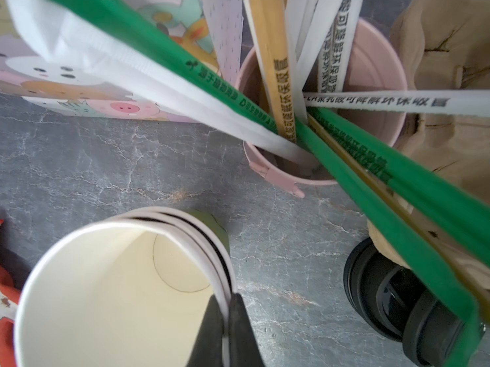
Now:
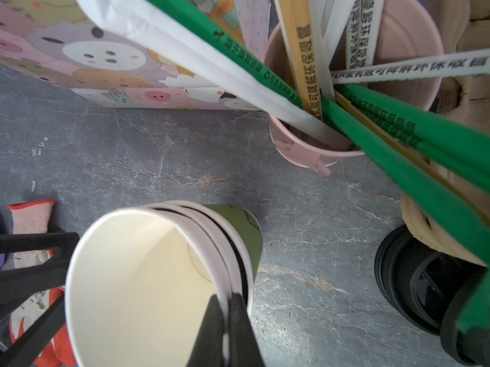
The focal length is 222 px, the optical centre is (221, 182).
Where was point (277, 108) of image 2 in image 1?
[252, 135]
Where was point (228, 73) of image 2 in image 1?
[202, 105]
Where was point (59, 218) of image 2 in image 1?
[9, 240]
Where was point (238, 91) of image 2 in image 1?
[213, 123]
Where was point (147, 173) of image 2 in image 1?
[114, 188]
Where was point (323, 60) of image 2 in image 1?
[297, 84]
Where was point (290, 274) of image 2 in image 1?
[265, 289]
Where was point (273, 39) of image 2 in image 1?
[248, 63]
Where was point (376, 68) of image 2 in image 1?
[347, 95]
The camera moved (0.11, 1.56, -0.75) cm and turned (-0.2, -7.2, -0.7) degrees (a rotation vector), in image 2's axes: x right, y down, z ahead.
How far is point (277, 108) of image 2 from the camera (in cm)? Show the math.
Match in image 1: (252, 135)
Lens distortion: small
Corrected for the turn = (252, 135) rotated by (0.2, 7.2, 0.7) degrees = (282, 134)
Disparity in y = 134 - 108 = 26 px
Pixels from centre = 134 - 182 = -48 px
Depth = (focal length · move down - pixels from centre · move ahead) / disparity = (222 · 1.56 - (-48) · (-0.75)) / 26 = (346.32 - 36) / 26 = 310.32 / 26 = 11.9 cm
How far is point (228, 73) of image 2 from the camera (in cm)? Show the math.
Match in image 1: (202, 105)
Lens distortion: small, but non-square pixels can throw off triangulation
Depth by eye ≈ 9.9 cm
